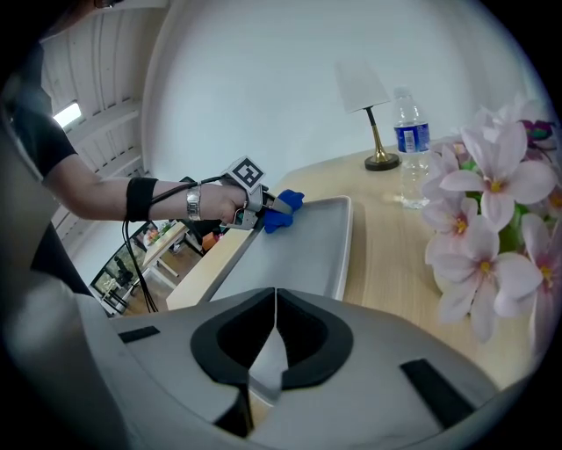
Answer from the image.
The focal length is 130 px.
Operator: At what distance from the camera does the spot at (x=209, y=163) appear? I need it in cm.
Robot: roughly 132.6 centimetres
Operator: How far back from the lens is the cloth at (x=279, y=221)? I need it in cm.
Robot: roughly 33.0 centimetres
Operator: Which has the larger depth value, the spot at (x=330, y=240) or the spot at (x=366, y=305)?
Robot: the spot at (x=330, y=240)
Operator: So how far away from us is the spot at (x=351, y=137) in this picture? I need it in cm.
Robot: roughly 58.8 centimetres
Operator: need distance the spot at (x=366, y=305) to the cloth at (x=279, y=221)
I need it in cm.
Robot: roughly 24.8 centimetres
